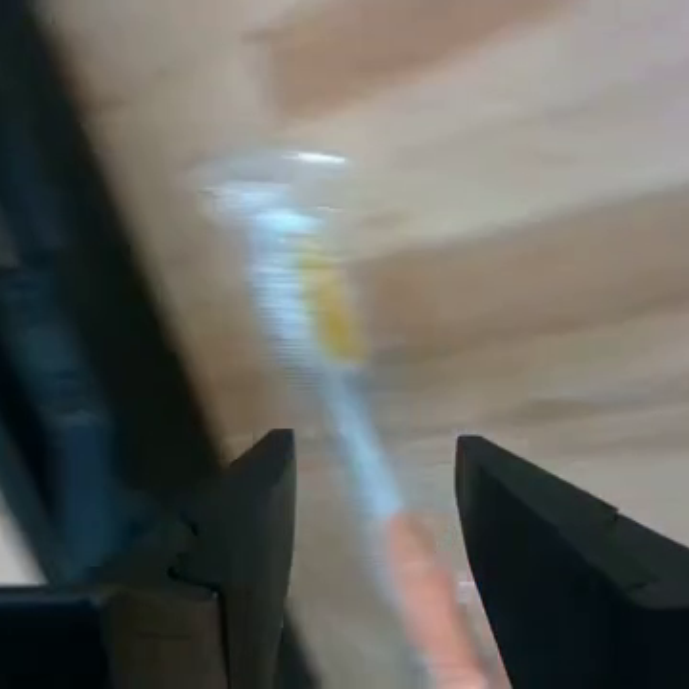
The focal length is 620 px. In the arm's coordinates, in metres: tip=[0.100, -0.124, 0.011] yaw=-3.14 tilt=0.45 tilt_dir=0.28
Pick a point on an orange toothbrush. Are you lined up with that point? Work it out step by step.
Orange toothbrush: pixel (343, 414)
Where the gripper would land: (409, 405)
Gap right in the picture: about -0.015 m
Gap up in the picture: about -0.006 m
Picture right, in the arm's axes = (cos(yaw), sin(yaw)) = (cos(-3.14), sin(-3.14)) = (-1.000, -0.002)
Picture up, in the arm's axes = (-sin(yaw), cos(yaw)) = (0.002, -1.000)
Move = gap right * picture right + gap up * picture up = -0.015 * (-1.000, -0.002) + (-0.006) * (0.002, -1.000) = (0.015, 0.006) m
New position = tip + move = (0.100, -0.124) + (0.015, 0.006) = (0.115, -0.118) m
Distance to move = sqrt(0.015^2 + 0.006^2) = 0.016 m
Lined up (within 0.02 m)? 0.016 < 0.02, so yes
